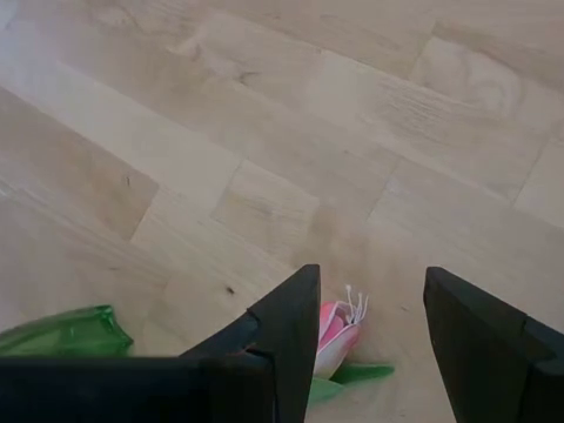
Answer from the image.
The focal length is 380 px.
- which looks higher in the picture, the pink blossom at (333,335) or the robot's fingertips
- the robot's fingertips
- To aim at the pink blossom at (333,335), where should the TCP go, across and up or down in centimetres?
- left 1.4 cm / down 7.8 cm
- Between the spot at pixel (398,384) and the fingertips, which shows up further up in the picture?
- the fingertips
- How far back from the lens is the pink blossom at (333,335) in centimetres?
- 20.4 cm
